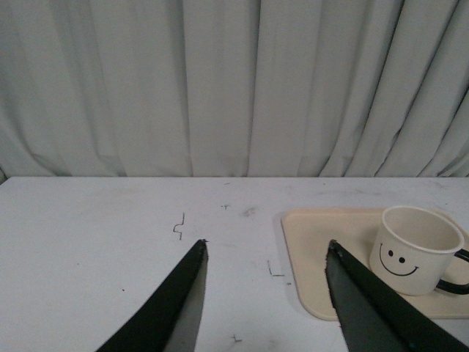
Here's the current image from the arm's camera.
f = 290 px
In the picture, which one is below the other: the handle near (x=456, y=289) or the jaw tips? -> the handle near (x=456, y=289)
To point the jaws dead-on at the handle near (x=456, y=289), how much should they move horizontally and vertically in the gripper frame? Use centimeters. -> 27cm right; 23cm down
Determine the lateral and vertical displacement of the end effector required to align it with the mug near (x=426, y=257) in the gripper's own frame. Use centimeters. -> 21cm right; 18cm down
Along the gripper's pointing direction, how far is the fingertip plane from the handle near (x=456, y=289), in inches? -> 7in
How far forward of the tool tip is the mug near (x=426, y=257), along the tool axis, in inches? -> 7in
